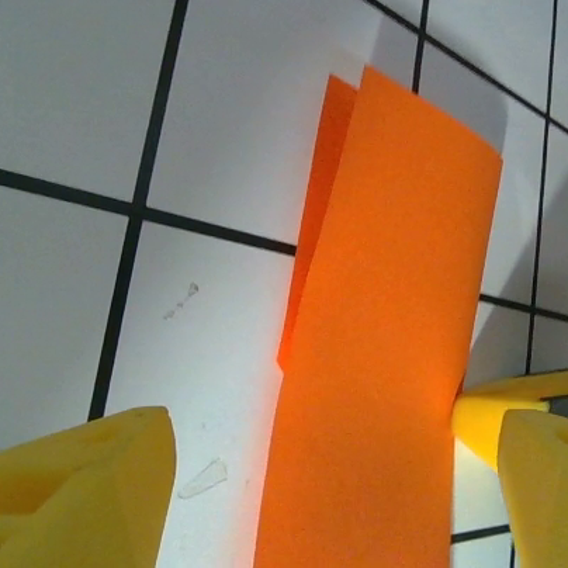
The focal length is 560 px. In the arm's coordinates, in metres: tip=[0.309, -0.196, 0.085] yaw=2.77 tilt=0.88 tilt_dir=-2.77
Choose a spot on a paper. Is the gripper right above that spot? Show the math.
Paper: at (385, 343)
Where the gripper would land: (150, 378)
Error right in the image ~ 0.087 m
Error up in the image ~ 0.004 m
Image right, in the arm's axes = (cos(yaw), sin(yaw)) = (cos(2.77), sin(2.77)) = (-0.932, 0.363)
Image up, in the arm's axes = (-sin(yaw), cos(yaw)) = (-0.363, -0.932)
Move = error right * image right + error up * image up = 0.087 * (-0.932, 0.363) + 0.004 * (-0.363, -0.932) = (-0.083, 0.028) m
New position = tip + move = (0.309, -0.196) + (-0.083, 0.028) = (0.226, -0.168) m
Length of the move = sqrt((-0.083)**2 + 0.028**2) = 0.088 m
Lined up (within 0.02 m)? 0.088 >= 0.02, so no
